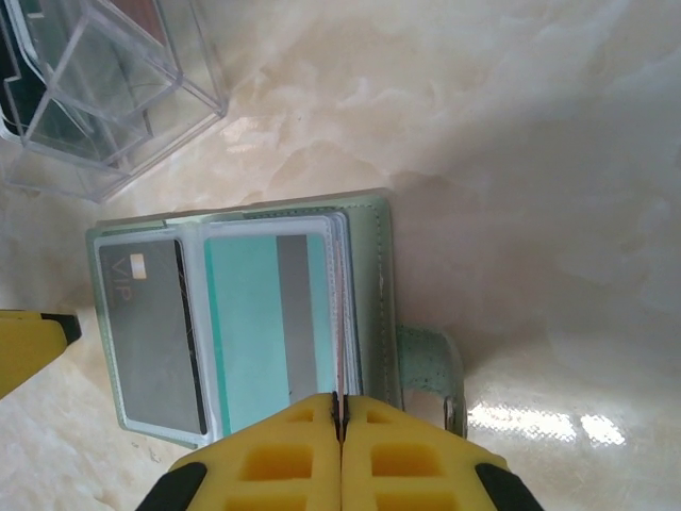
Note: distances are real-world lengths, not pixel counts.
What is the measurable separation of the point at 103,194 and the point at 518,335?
19.5 centimetres

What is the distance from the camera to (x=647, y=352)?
10.5cm

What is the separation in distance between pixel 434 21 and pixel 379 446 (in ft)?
0.371

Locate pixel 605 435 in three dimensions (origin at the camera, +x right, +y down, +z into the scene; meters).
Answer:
(0.072, 0.047, 0.112)

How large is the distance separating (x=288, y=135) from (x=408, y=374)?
91 mm

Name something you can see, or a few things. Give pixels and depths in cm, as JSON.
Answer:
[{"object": "snap", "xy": [431, 362], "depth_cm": 13.0}, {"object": "teal card", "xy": [250, 319], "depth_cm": 15.4}]

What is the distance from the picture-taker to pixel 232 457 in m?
0.065

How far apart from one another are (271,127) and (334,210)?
0.042 m

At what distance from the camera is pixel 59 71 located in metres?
0.108

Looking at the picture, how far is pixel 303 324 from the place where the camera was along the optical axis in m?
0.142

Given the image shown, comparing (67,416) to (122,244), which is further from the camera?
(67,416)

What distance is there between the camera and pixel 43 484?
277 mm

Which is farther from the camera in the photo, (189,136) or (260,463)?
(189,136)

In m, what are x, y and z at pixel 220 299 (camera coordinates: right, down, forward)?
(-0.046, 0.015, 0.161)

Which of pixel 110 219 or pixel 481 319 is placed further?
pixel 110 219

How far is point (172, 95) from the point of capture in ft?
0.567

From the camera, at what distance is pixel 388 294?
0.435 ft

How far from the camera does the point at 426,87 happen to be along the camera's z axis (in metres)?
0.123
